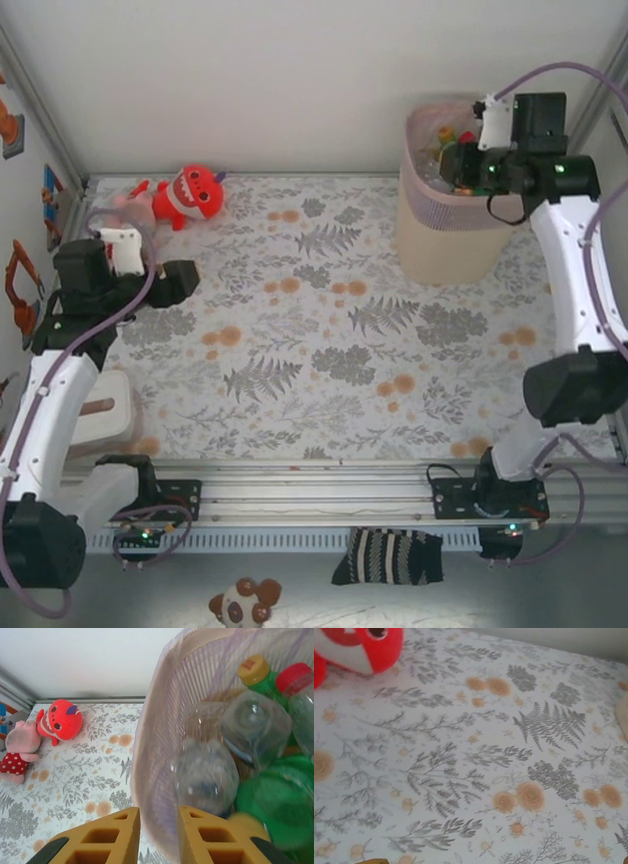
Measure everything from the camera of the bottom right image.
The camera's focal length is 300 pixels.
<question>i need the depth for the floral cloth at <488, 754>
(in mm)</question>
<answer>approx. 416 mm</answer>
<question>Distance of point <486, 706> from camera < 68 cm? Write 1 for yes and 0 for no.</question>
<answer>1</answer>
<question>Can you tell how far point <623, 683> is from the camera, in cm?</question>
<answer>approx. 63.9 cm</answer>
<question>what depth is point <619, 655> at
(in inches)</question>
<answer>approx. 28.0 in</answer>
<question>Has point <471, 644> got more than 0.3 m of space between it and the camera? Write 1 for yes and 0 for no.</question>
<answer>1</answer>
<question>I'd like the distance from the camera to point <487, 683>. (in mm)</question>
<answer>approx. 492 mm</answer>
